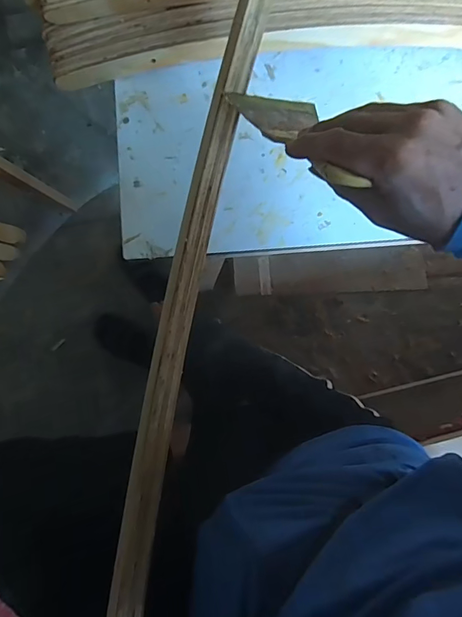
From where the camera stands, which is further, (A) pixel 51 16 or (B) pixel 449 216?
(A) pixel 51 16

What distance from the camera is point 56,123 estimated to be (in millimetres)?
1274

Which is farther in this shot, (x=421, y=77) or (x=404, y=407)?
(x=404, y=407)

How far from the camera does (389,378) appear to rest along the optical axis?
1.321m

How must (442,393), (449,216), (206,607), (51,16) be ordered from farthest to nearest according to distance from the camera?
(442,393), (51,16), (206,607), (449,216)

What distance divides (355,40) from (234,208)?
0.830 feet

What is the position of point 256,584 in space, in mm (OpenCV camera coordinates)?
(15, 213, 348)

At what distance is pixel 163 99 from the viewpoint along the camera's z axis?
0.527 m

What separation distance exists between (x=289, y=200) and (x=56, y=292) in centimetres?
95.8

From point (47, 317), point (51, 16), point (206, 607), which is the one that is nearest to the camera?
point (206, 607)

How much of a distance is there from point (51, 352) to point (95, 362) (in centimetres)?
13.9

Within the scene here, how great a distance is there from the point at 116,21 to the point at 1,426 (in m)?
1.149

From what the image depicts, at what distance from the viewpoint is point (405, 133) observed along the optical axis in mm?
238

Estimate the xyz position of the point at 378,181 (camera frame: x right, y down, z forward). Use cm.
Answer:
(8.9, -8.2, 25.3)

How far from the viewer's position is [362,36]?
0.479m

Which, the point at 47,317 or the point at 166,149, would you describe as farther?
the point at 47,317

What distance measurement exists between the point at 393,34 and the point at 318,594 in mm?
574

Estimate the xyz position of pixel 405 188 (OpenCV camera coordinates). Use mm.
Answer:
(102, -74, 246)

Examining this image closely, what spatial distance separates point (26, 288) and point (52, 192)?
1.030 feet

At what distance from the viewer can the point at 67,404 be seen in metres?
1.235

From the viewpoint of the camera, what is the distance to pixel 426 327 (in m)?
1.355

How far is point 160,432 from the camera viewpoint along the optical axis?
40.6cm

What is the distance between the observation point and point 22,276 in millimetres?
1204
